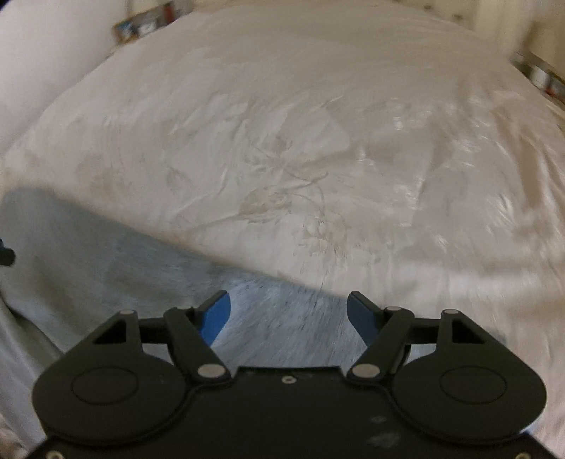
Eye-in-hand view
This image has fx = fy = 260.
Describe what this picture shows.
A black gripper with blue-tipped fingers is held over grey fabric lying beside a wide, wrinkled cream-coloured surface.
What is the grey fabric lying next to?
It is next to a wrinkled cream-coloured surface.
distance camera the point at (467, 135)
0.327 m
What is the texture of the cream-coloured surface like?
It looks wrinkled and slightly shiny.
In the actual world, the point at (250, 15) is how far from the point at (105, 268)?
1.212 m
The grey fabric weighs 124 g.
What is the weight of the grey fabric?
124 g
